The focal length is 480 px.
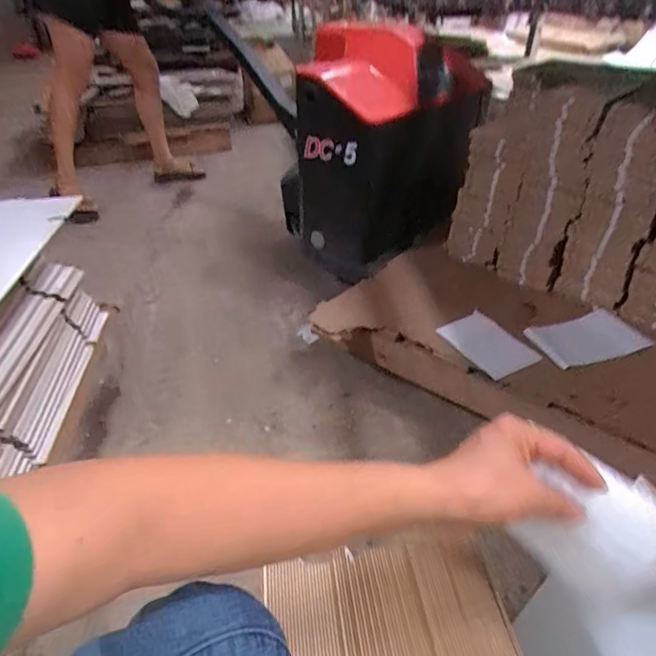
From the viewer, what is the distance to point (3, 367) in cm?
100.4

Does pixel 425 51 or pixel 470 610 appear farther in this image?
pixel 425 51

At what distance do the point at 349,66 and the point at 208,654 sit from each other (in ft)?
3.697

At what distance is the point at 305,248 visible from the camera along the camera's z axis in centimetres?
149.6

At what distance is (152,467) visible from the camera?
11.12 inches

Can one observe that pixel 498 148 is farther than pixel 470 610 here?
Yes

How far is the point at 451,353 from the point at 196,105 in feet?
7.367

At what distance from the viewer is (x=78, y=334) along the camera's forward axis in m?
1.096

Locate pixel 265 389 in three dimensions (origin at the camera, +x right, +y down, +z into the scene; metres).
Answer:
(-0.159, 0.156, 1.209)

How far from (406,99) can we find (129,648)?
104.8 centimetres

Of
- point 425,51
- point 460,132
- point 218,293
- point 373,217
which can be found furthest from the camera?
point 218,293

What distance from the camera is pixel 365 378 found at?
1126mm

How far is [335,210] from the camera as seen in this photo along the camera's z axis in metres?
1.398

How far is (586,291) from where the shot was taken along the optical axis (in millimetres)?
1055

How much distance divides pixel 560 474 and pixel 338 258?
1186mm

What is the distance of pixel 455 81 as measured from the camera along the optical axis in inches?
42.81

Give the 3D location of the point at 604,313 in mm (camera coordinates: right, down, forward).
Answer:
(581, -31, 1003)

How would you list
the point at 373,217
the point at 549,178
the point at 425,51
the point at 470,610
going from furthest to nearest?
the point at 373,217
the point at 425,51
the point at 549,178
the point at 470,610

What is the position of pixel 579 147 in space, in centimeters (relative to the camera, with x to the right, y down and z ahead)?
(48.4, -34.8, 91.8)

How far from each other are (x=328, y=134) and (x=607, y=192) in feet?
1.954

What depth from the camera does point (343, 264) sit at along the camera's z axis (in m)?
1.472

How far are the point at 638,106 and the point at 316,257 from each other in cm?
90.5
